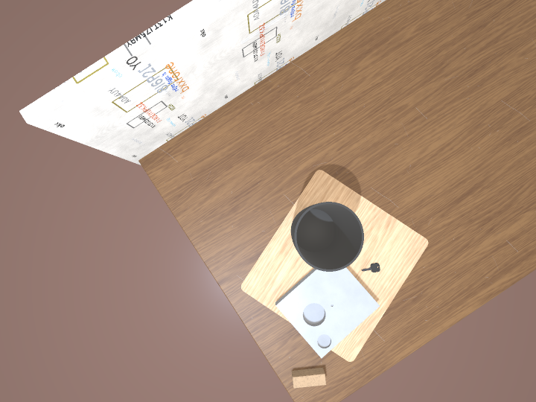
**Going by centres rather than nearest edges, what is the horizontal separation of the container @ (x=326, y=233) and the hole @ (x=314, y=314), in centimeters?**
19.2 cm

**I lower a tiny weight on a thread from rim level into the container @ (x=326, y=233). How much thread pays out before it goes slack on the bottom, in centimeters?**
18.4 cm

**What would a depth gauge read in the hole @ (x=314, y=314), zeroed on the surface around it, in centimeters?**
1.6 cm

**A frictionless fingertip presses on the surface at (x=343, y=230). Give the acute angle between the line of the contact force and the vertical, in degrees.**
87 degrees

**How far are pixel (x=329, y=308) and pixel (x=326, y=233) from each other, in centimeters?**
17.2 cm

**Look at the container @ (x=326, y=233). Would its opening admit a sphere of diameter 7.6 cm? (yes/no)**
yes

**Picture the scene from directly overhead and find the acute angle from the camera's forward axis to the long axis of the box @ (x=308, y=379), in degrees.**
84 degrees

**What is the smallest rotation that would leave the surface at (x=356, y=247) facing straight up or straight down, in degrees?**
89 degrees

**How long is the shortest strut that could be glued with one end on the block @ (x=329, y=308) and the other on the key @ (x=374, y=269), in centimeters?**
2.4 cm

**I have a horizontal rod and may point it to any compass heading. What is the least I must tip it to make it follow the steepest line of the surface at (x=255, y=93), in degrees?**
0 degrees

